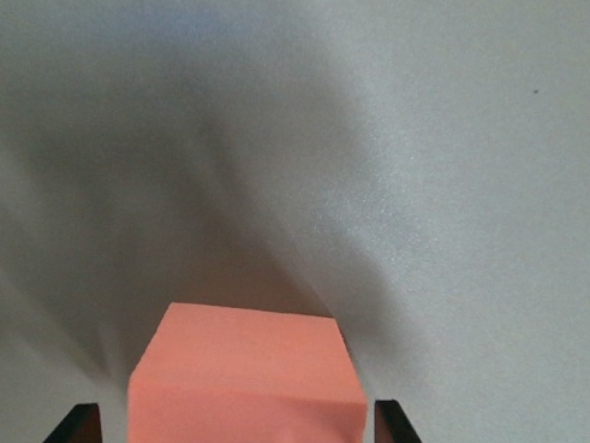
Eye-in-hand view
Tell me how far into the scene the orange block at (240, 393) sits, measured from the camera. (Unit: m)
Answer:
Looks like 0.113m.
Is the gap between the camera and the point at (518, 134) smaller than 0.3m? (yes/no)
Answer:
yes
